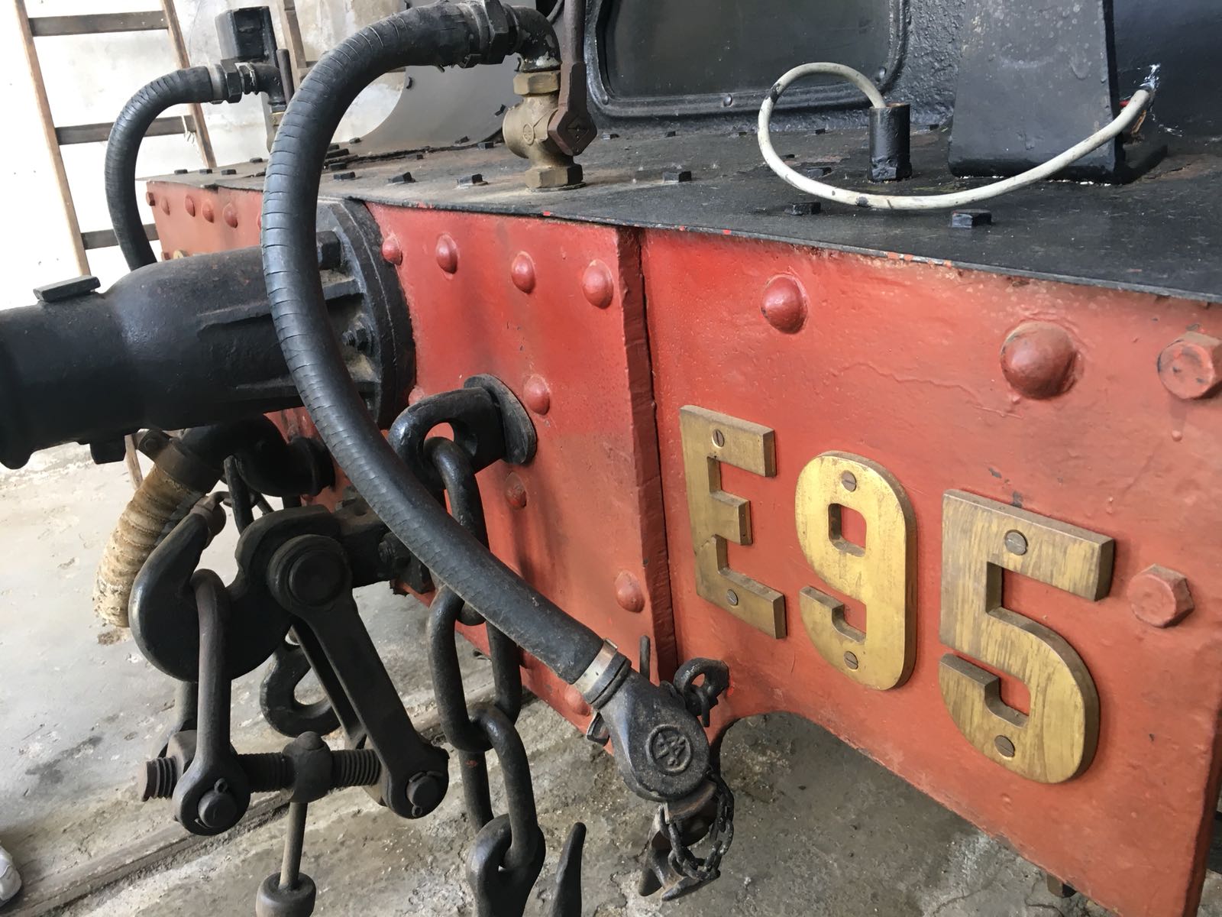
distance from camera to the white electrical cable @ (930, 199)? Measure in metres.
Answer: Approximately 0.778 m.
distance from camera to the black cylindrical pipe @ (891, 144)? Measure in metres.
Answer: Approximately 0.941 m.
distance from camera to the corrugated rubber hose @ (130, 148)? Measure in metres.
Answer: Approximately 1.489 m.
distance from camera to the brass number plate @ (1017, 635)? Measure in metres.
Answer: Approximately 0.755 m.
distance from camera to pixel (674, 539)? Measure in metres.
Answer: Approximately 1.016 m.
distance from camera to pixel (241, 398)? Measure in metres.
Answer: Approximately 1.123 m.
